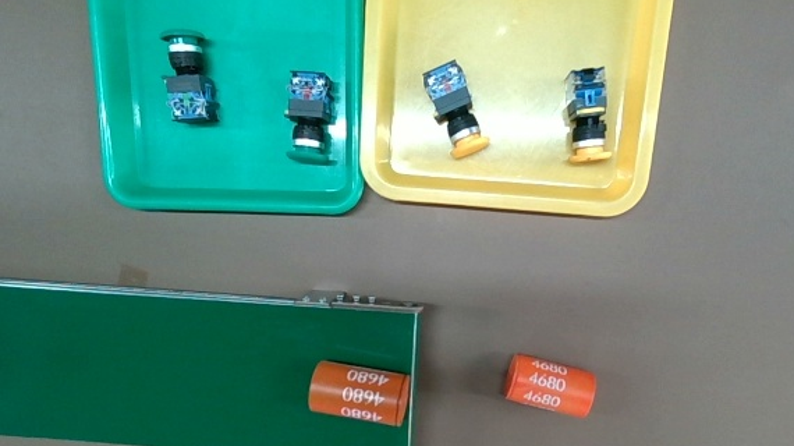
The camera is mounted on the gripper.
Measured end to end, the orange cylinder near x=543, y=383 is approximately 8.6 cm.
The orange cylinder near x=543, y=383 has a width of 4.4 cm.
The distance from the camera to the yellow tray is 49.3 cm.
Between the yellow tray near x=518, y=24 and the orange cylinder near x=543, y=383, the distance is 33.5 cm.
The distance between the lens and the orange cylinder near x=543, y=383 is 51.6 cm.
